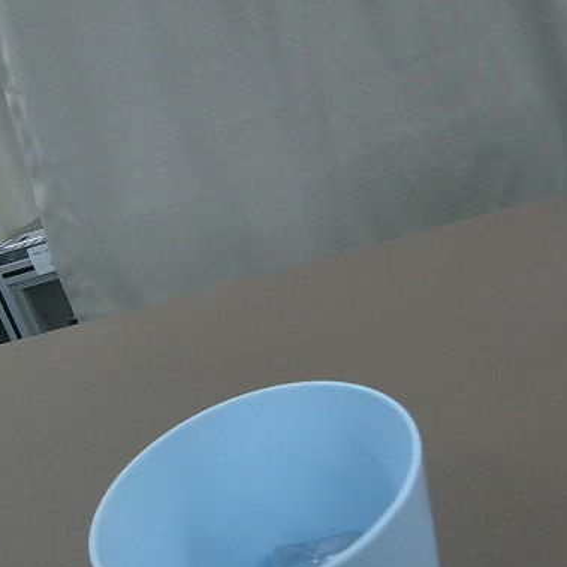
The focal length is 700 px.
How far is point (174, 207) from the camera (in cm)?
113.8
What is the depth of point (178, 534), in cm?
18.5
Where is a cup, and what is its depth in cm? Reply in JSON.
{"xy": [279, 515], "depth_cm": 19.8}
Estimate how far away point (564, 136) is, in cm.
105.2
